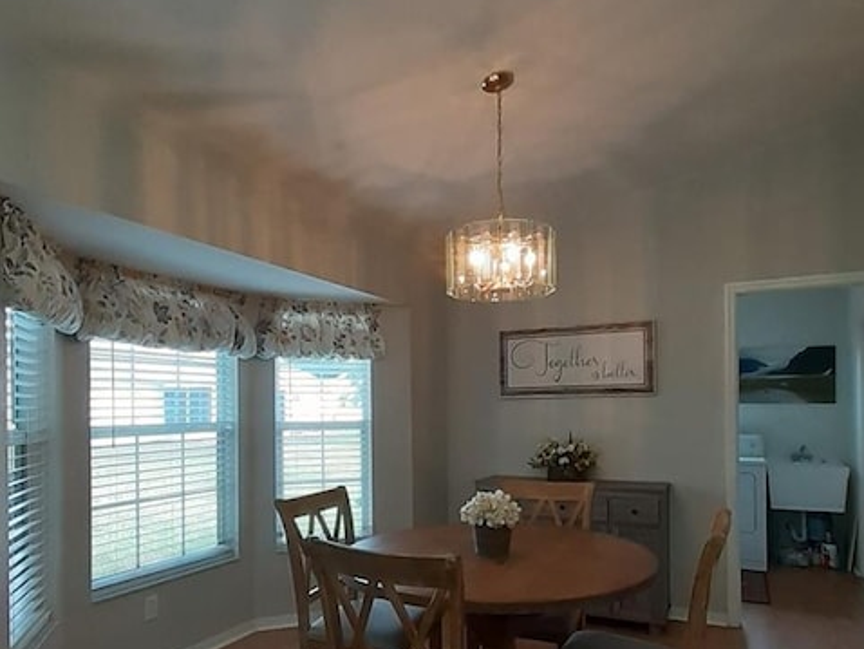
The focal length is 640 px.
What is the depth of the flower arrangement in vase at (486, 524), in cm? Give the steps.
Edges: (494, 489), (493, 561)
Actual span: about 26.7 cm
Apparent span = sqrt((494 - 493)^2 + (561 - 489)^2) = 72 px
Depth = focal length * actual span / apparent span = 640 * 26.7 / 72 = 237.3 cm
